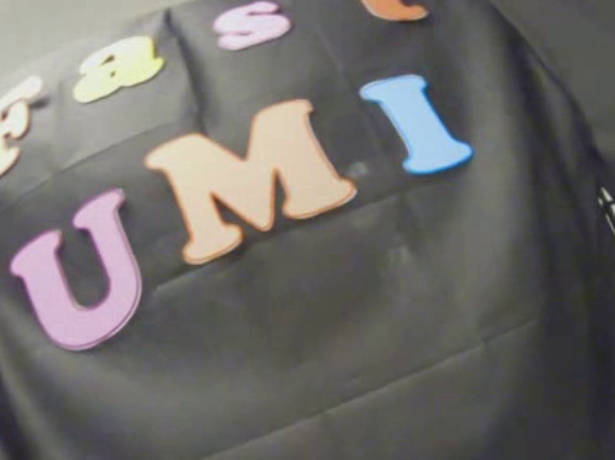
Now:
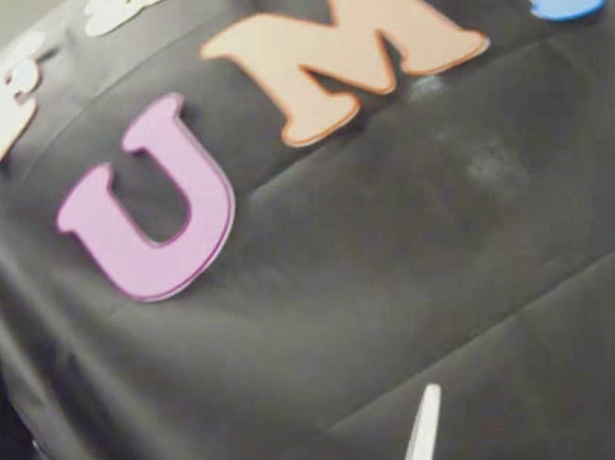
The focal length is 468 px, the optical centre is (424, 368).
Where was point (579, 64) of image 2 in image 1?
[421, 219]
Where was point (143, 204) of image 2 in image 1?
[77, 273]
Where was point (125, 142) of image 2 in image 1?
[75, 219]
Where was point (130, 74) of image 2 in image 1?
[93, 157]
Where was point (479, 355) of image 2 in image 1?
[291, 438]
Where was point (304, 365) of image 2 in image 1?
[165, 420]
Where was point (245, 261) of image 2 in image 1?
[139, 337]
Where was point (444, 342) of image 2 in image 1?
[268, 424]
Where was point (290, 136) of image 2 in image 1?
[188, 254]
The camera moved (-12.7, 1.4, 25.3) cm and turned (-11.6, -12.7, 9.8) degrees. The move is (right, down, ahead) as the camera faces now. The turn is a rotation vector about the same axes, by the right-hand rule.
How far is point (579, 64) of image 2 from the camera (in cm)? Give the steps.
Match in image 1: (421, 219)
Lens distortion: too large to triangulate
Estimated depth ≈ 49.5 cm
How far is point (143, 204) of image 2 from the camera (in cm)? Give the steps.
Match in image 1: (77, 273)
Lens distortion: too large to triangulate
Estimated depth ≈ 58.0 cm
